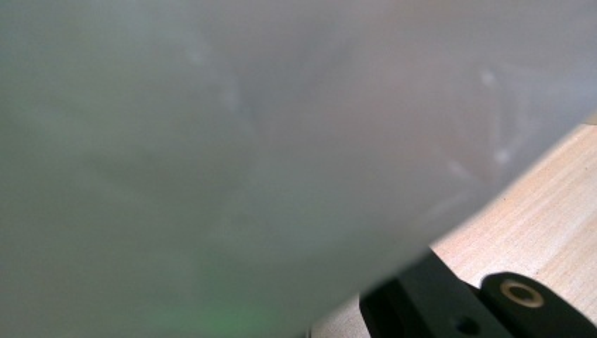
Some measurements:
From the camera's point of view, is pixel (476,192) more than 0.2 metres away? no
From the camera's point of view, is the bag near (247,140) more than 0.2 metres away? no
From the camera's point of view, is pixel (349,76) more than 0.07 metres away? yes
From the camera's point of view, is pixel (83,124) more than 0.07 metres away? yes
From the camera's point of view, is pixel (372,180) more than 0.06 metres away? yes
